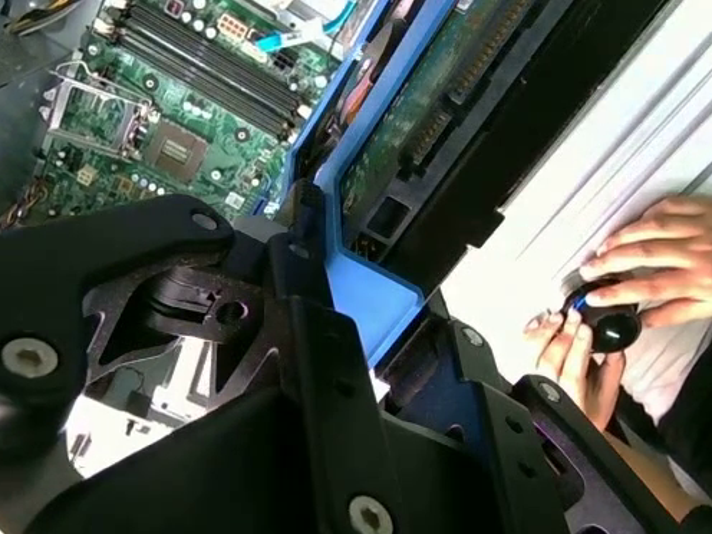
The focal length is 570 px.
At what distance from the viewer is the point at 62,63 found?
375 mm

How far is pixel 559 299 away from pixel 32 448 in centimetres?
51.4

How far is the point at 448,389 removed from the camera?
4.52 inches

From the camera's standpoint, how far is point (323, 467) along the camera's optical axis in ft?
0.224

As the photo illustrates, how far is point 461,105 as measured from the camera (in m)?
0.120

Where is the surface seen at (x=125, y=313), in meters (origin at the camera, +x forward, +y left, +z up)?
(0.099, 0.041, -0.008)

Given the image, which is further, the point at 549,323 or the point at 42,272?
the point at 549,323

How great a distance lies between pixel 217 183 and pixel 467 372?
367 mm

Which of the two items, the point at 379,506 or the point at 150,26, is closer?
the point at 379,506

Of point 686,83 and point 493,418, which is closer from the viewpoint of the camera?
point 493,418

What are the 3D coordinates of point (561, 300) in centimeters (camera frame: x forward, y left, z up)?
(52.5, -18.6, -3.1)

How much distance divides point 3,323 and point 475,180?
3.68 inches

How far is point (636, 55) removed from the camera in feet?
1.398

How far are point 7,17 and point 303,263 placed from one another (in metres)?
0.402

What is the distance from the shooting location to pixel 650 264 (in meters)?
0.466

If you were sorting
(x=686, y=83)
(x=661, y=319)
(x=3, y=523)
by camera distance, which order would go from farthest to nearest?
(x=661, y=319), (x=686, y=83), (x=3, y=523)

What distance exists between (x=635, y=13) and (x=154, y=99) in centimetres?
37.2

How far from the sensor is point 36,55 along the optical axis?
0.368 m

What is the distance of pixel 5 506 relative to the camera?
0.059m

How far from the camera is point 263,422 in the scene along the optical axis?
0.258 ft

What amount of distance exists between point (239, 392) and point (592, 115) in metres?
0.424

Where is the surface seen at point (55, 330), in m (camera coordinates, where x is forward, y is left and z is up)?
(0.069, 0.038, -0.008)

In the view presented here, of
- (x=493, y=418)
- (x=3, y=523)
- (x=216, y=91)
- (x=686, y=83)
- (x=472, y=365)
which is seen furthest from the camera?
(x=686, y=83)
